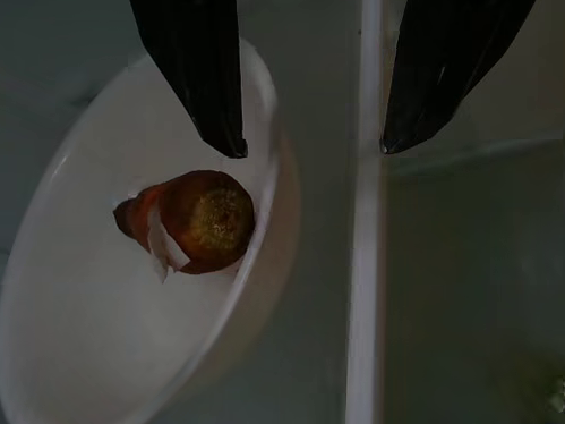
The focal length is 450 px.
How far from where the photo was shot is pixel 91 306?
0.200 metres

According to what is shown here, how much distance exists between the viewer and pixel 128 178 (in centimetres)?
21.8

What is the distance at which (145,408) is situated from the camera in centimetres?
11.0

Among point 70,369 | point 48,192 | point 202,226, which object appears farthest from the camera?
point 48,192

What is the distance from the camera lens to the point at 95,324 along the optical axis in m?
0.196

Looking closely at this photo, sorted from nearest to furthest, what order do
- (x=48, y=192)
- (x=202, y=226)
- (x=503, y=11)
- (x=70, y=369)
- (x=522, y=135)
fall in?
1. (x=503, y=11)
2. (x=202, y=226)
3. (x=70, y=369)
4. (x=48, y=192)
5. (x=522, y=135)

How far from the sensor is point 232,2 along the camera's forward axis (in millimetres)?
82

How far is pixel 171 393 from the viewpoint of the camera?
111 millimetres

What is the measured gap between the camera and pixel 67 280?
204mm

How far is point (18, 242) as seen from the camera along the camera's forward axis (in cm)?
20.8

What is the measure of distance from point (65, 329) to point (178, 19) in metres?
0.161

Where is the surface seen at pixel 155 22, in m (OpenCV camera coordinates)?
(-0.021, -0.031, 0.073)

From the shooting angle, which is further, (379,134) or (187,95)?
(379,134)

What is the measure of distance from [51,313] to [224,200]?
11.8 cm

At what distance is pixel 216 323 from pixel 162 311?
8.4 cm

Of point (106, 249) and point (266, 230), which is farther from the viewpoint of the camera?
point (106, 249)

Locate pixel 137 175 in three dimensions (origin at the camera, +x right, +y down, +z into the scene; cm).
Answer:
(-7.0, -1.8, 21.6)

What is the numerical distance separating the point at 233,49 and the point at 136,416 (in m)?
0.089

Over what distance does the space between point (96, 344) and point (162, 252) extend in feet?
0.301

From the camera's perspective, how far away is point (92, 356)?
18.3 centimetres

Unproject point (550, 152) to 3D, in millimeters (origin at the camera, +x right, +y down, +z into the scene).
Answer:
(208, -46, 349)

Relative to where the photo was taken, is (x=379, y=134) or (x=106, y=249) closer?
(x=379, y=134)
